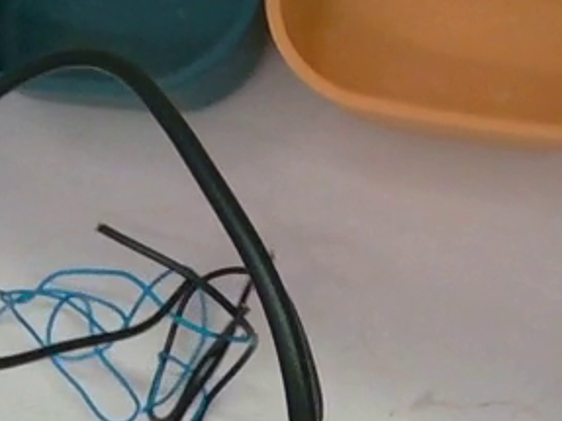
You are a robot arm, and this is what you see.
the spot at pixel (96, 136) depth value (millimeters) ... 377
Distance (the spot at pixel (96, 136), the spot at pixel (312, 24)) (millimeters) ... 118
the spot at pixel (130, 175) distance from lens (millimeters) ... 370
